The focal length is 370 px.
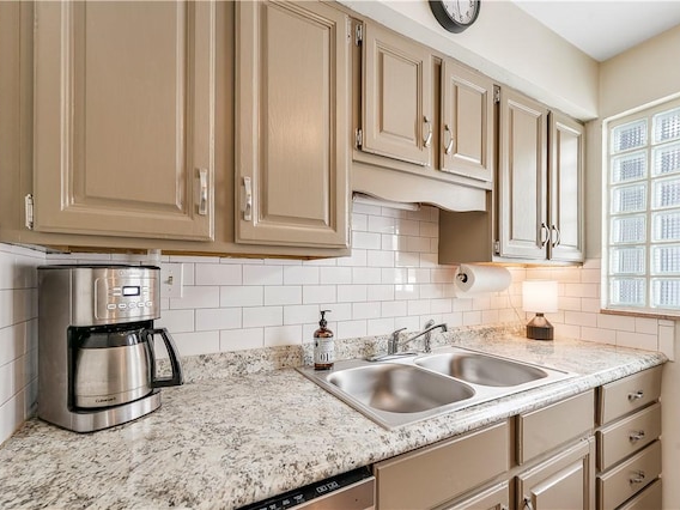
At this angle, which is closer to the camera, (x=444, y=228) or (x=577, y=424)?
(x=577, y=424)

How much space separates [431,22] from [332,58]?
48 centimetres

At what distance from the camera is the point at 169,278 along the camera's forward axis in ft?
4.13

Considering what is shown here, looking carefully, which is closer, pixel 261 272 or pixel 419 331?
pixel 261 272

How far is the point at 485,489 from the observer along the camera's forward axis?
1.11m

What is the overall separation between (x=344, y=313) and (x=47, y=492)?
3.77 ft

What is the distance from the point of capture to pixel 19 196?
79 cm

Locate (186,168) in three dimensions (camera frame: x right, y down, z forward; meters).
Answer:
(-0.40, -0.23, 0.95)

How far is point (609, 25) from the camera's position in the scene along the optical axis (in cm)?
186

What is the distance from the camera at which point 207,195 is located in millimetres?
976

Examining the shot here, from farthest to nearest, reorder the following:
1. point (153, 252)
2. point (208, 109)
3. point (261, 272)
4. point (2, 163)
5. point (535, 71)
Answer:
1. point (535, 71)
2. point (261, 272)
3. point (153, 252)
4. point (208, 109)
5. point (2, 163)

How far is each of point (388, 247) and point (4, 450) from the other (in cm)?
147

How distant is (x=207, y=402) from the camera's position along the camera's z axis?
42.9 inches

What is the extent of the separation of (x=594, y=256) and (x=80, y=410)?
247 centimetres

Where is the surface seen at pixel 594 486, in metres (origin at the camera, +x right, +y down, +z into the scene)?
(1.01, 0.92, 1.47)

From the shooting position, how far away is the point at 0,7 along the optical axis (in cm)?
79

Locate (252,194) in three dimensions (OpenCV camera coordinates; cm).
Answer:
(-25, -17, 104)

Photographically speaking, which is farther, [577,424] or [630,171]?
[630,171]

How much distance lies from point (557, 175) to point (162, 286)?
2.02 m

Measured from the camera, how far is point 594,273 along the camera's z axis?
213cm

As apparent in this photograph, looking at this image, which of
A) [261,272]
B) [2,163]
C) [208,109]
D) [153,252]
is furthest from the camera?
[261,272]

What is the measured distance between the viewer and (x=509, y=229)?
5.75 feet

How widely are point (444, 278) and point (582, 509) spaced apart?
110 cm
